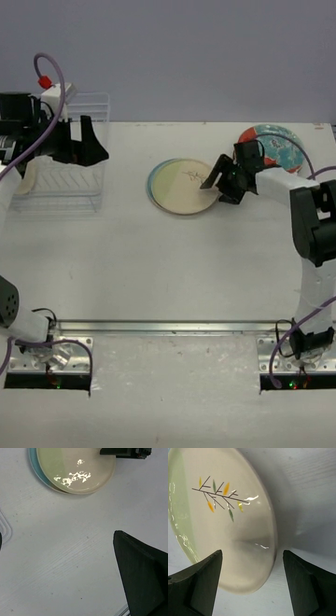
The approach-axis offset between the TCP and the pale blue plate at (35, 449) is 0.32 m.
With respect to the gripper tips, the lateral displacement of the pale blue plate at (35, 449) is 0.06 m left.
